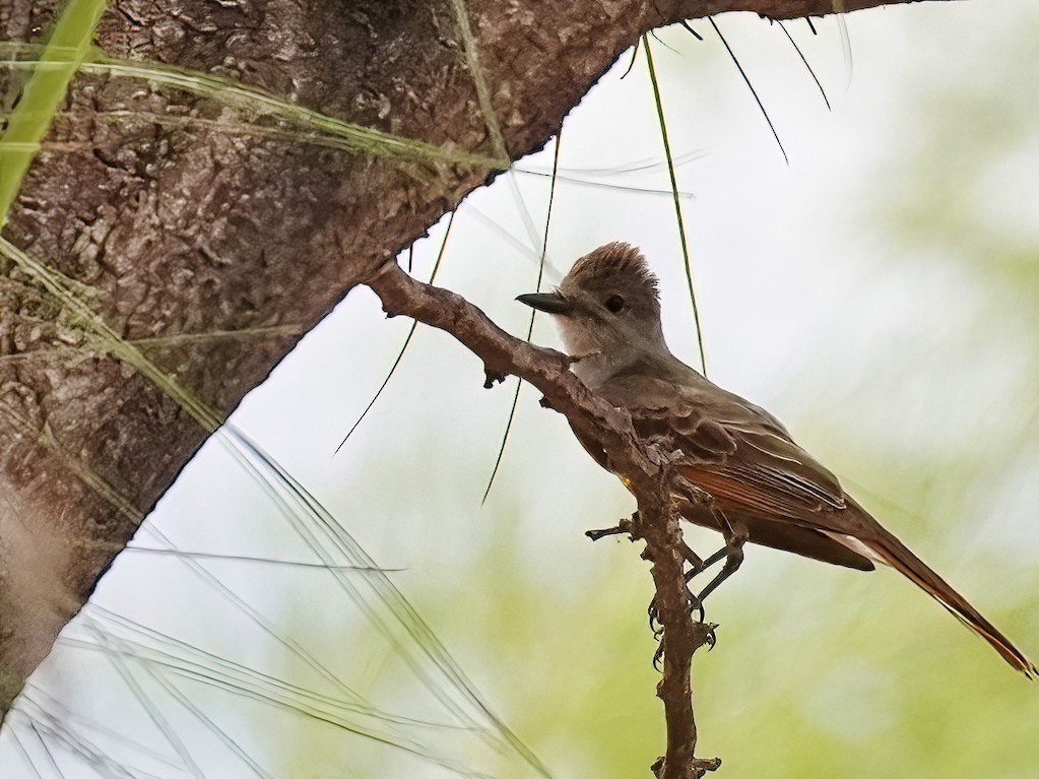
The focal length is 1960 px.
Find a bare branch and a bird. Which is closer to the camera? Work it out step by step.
Bare branch: at (632, 468), depth ≈ 47.0 cm
Bird: at (721, 440), depth ≈ 59.1 cm
Depths: 47.0 < 59.1
Closer: bare branch
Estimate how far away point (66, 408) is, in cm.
38.2
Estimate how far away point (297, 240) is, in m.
0.398
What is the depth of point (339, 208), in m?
0.400
